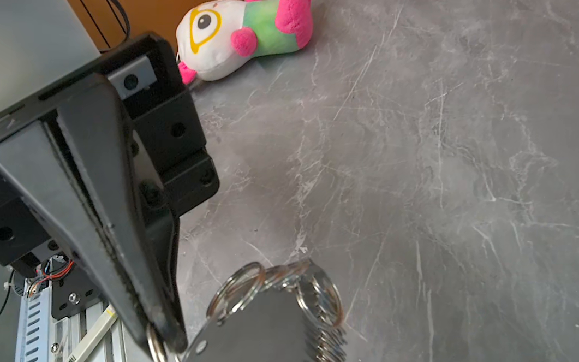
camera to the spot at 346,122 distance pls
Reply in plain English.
From where the picture was taken, the spot at 346,122 is about 43.8 centimeters away.
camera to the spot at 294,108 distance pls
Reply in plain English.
From where the picture was taken, the spot at 294,108 is about 47.4 centimeters away.
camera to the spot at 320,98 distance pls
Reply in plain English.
From where the picture was taken, the spot at 320,98 is about 47.3 centimeters away.
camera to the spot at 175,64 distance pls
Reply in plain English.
From where the picture was taken, the spot at 175,64 is about 14.4 centimeters away.
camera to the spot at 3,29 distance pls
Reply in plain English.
From where the picture was taken, the spot at 3,29 is about 10.2 centimeters away.
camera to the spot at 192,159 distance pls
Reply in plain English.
From where the picture was taken, the spot at 192,159 is about 15.7 centimeters away.
